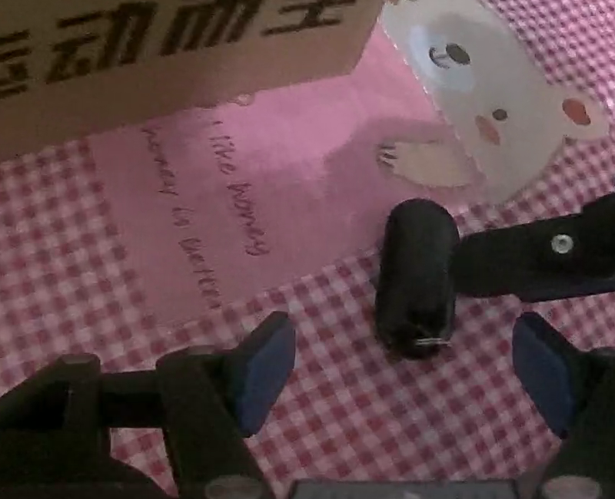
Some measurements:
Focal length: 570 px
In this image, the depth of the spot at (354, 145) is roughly 25 centimeters.
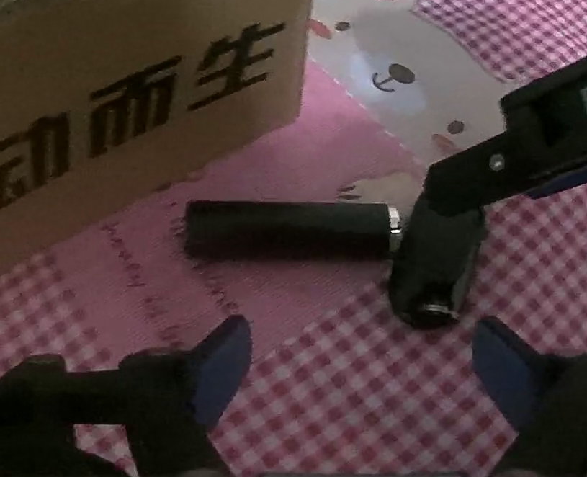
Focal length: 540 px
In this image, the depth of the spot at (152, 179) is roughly 22 centimeters.
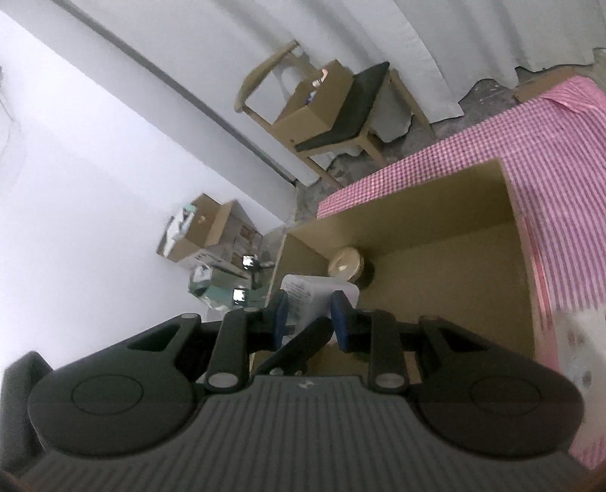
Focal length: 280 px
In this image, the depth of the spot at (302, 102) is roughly 108 centimeters.
